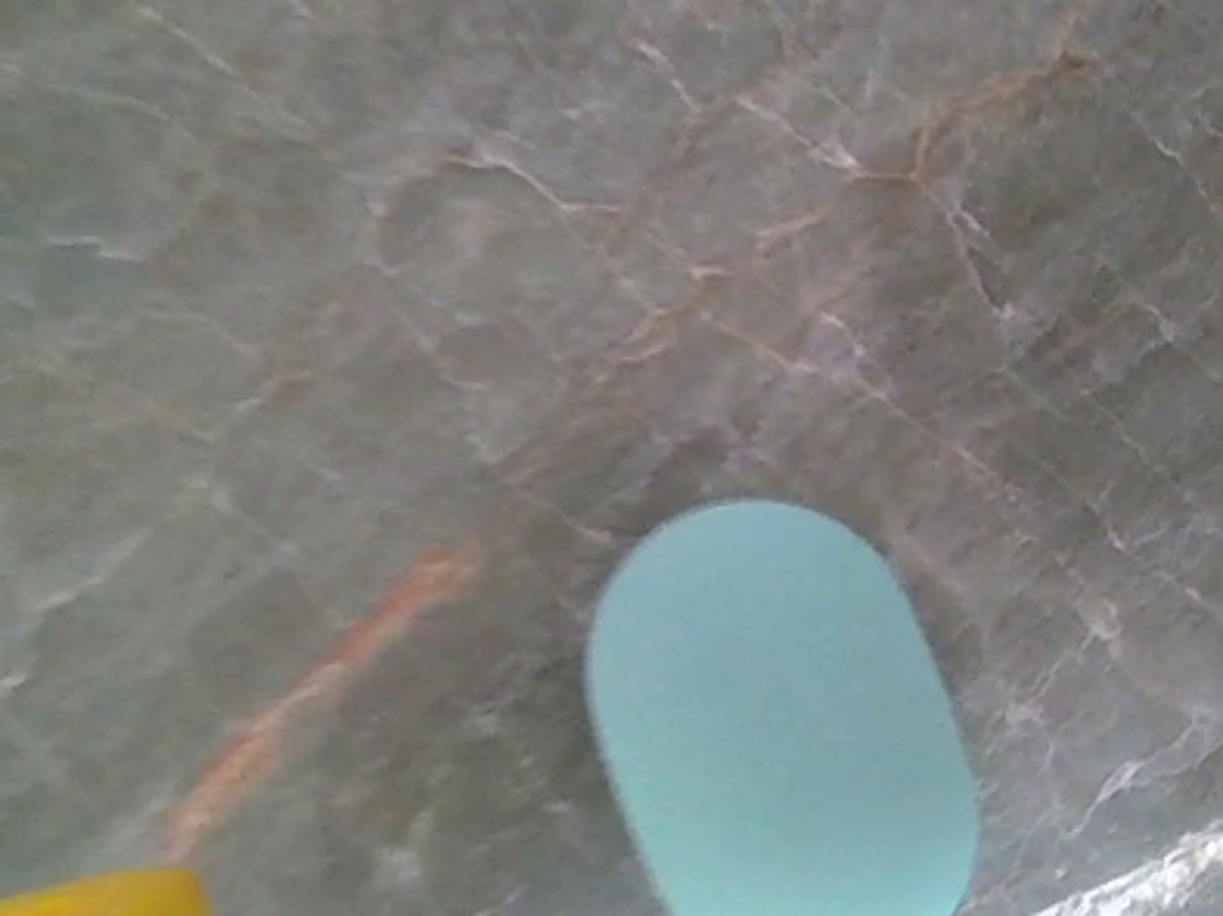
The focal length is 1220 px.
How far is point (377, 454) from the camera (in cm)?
16.2
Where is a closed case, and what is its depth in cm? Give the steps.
Location: (780, 743)
Edges: (622, 807), (941, 685)
Size in pixels = √((941 - 622)² + (807 - 685)²) = 342 px
True size ≈ 4.0 cm
Distance = focal length × true size / size in pixels = 1220 × 4.0 / 342 = 14.3 cm
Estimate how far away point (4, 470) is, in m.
0.156
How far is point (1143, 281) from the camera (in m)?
0.175
